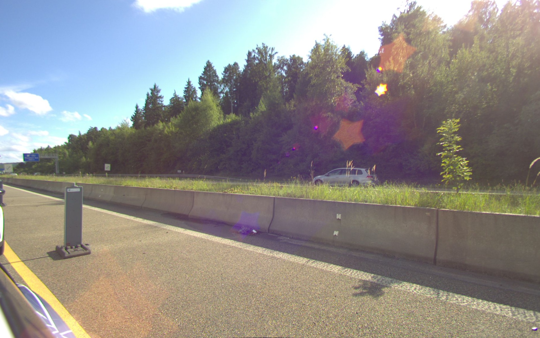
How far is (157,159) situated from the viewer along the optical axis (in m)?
54.9

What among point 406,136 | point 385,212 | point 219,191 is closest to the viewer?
point 385,212

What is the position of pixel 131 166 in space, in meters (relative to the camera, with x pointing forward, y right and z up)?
(62.13, -29.76, 0.38)

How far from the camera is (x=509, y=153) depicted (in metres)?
20.5

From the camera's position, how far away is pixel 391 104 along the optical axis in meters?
24.1

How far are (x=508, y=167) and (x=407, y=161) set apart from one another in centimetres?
684

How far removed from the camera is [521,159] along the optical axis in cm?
1950

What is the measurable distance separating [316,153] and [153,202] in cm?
2240

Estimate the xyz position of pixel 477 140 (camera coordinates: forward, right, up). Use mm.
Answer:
(22507, 16994, 2173)

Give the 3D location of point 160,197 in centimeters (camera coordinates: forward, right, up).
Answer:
(1068, -400, -111)

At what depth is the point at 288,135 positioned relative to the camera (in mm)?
34253

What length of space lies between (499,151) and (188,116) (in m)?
39.3

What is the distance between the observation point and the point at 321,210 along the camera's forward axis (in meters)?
5.94

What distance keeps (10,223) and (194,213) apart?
553 cm

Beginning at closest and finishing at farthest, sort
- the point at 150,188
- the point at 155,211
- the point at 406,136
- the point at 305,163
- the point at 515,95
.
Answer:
the point at 155,211
the point at 150,188
the point at 515,95
the point at 406,136
the point at 305,163

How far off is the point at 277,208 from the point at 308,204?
895 millimetres

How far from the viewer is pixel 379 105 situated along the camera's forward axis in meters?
24.7

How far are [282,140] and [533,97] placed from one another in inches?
885

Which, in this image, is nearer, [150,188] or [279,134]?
[150,188]

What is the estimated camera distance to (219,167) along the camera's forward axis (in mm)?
42999

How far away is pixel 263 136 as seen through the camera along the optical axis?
35244mm

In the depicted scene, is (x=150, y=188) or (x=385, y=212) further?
(x=150, y=188)

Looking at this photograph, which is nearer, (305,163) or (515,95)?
(515,95)
